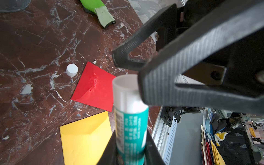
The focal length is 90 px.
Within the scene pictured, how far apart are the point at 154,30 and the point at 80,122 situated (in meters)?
0.235

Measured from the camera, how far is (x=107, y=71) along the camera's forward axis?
12.05 inches

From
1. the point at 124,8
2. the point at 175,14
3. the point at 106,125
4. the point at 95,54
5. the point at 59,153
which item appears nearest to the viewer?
the point at 175,14

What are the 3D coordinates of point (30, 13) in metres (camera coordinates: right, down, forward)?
(-0.240, -0.153, 0.220)

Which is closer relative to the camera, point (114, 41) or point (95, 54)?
point (95, 54)

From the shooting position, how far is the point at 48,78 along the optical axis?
207mm

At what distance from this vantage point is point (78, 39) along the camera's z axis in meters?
0.275

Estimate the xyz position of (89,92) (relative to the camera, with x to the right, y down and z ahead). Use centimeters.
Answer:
(-11.2, 2.6, 24.8)

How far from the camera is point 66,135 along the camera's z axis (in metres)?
0.196

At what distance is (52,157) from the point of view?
0.582ft

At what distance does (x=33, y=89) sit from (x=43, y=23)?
0.160 m

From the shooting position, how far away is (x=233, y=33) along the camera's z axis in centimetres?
3.7

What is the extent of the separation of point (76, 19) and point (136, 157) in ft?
1.205

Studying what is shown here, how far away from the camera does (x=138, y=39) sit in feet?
0.290

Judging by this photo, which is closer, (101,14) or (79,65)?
(79,65)

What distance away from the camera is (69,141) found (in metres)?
0.197

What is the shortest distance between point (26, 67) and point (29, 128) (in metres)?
0.113
